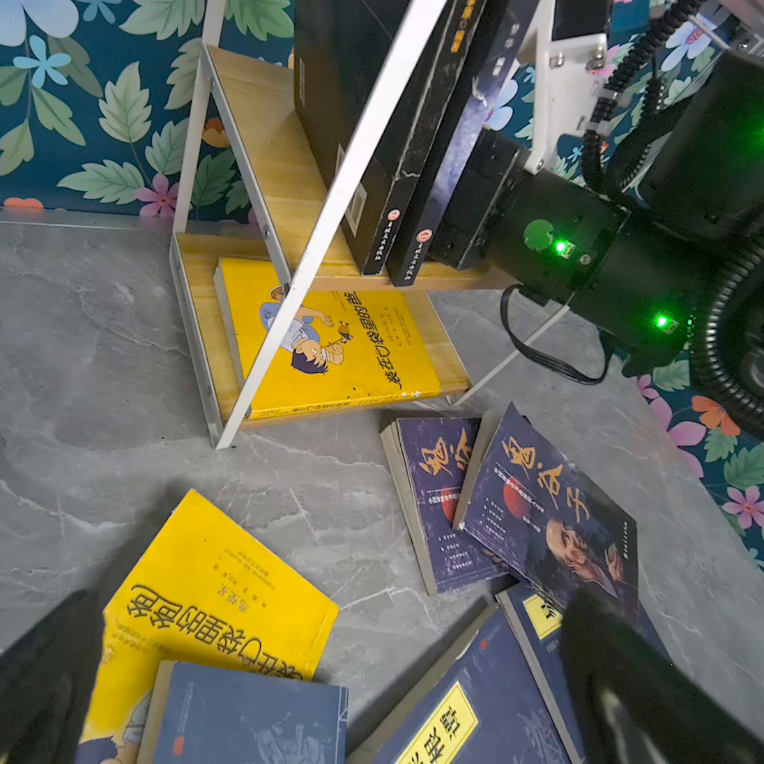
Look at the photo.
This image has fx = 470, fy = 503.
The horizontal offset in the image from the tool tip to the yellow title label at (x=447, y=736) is 9 cm to the right.
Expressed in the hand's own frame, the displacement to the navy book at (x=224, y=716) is 6 cm to the left, 22 cm down and 10 cm forward.
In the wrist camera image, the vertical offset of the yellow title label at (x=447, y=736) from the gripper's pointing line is 30 cm down.
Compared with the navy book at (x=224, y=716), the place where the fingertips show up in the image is higher.
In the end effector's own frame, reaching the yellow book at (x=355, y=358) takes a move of 2 cm to the right, 12 cm down and 34 cm forward.
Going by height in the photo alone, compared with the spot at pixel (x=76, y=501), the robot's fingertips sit lower.
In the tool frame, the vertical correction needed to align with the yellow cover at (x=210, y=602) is 20 cm down.
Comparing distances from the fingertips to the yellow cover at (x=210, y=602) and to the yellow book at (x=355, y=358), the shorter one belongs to the yellow cover.
